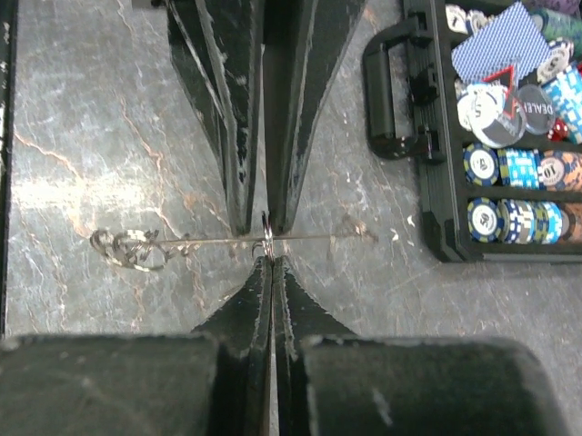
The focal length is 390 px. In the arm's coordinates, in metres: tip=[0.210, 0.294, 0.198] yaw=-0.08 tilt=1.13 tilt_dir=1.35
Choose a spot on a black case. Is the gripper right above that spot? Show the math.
Black case: pixel (436, 143)
Spot straight below the gripper: (209, 286)
Offset right in the picture: about 0.188 m
Offset up in the picture: about 0.126 m
Picture right, in the arm's axes = (cos(yaw), sin(yaw)) = (cos(-0.08), sin(-0.08)) = (0.997, -0.080)
Picture up, in the arm's axes = (-sin(yaw), cos(yaw)) = (0.080, 0.997)
Move = offset right * picture right + offset up * picture up = 0.188 * (0.997, -0.080) + 0.126 * (0.080, 0.997) = (0.198, 0.111) m
Goal = tip + move = (0.210, 0.294) + (0.198, 0.111) = (0.408, 0.405) m
Length of the move = sqrt(0.198^2 + 0.111^2) = 0.227 m
Lined up (within 0.02 m)? 0.227 >= 0.02, so no
